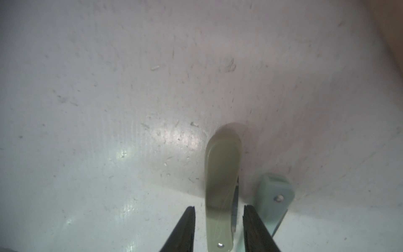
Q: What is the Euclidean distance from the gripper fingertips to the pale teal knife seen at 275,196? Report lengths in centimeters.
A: 4.0
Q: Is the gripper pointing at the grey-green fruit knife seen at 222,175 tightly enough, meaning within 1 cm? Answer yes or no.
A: no
